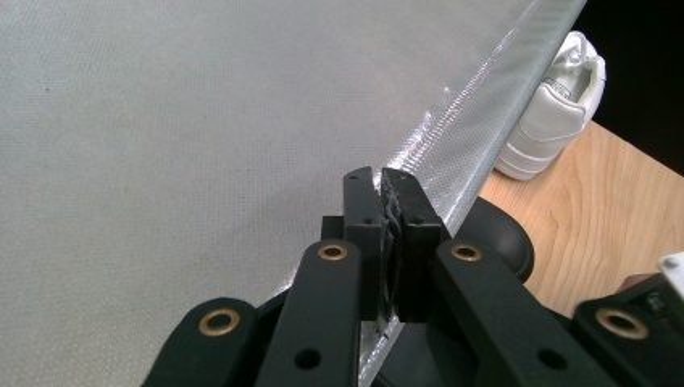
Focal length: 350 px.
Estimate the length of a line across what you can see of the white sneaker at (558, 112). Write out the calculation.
Physical span ≈ 17.5 cm
Edge pixels: (521, 179), (595, 49)
Span in the image = √((595 - 521)² + (179 - 49)²) = 150 px
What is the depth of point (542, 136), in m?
0.342
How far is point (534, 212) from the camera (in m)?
0.382
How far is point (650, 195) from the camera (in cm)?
43.4
